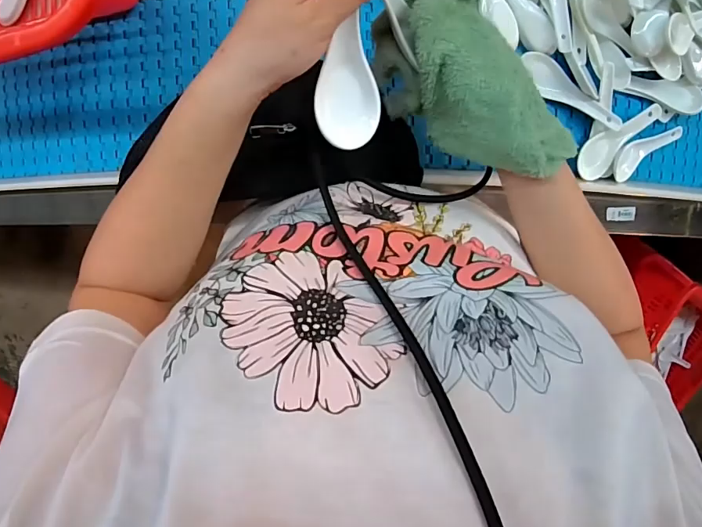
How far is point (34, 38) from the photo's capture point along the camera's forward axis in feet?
0.877

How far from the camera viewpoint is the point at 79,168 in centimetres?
47.9

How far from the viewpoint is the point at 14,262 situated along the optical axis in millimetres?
1558

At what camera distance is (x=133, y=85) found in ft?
1.464

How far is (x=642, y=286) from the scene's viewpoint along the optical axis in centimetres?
94.0

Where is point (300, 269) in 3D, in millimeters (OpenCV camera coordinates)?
(-27, 3, 254)

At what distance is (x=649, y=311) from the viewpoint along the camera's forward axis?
0.908 meters

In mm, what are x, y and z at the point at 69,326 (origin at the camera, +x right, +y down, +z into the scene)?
(-172, 41, 259)

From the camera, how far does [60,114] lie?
45.5 cm

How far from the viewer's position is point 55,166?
1.566ft

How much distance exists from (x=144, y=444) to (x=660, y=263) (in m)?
1.183

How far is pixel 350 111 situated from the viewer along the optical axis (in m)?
0.296

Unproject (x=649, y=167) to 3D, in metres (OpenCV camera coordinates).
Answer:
(0.356, -0.107, 0.479)
